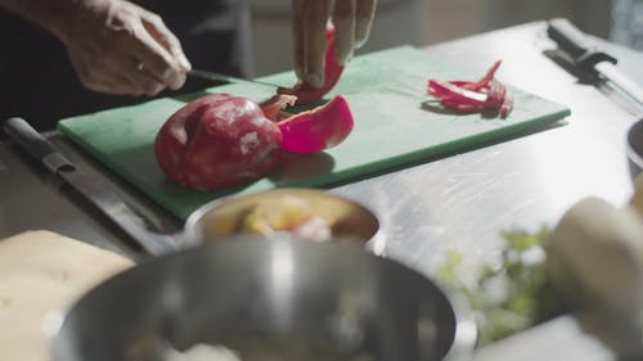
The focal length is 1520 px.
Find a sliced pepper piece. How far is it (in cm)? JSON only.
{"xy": [311, 125], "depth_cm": 129.2}
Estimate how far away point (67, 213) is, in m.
1.23
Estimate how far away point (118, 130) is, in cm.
139.5
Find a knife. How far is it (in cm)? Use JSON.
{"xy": [226, 79], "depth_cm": 141.9}
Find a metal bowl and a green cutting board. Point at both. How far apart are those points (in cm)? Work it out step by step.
Metal bowl: at (315, 203), depth ≈ 115.8 cm
Green cutting board: at (359, 154), depth ≈ 131.2 cm
Gap in the image plane ≈ 5.5 cm
Depth gap = 131.2 - 115.8 = 15.4 cm
Straight-line distance = √(gap in the image plane² + depth gap²) = √(5.5² + 15.4²) = 16.4 cm
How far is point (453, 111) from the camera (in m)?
1.40
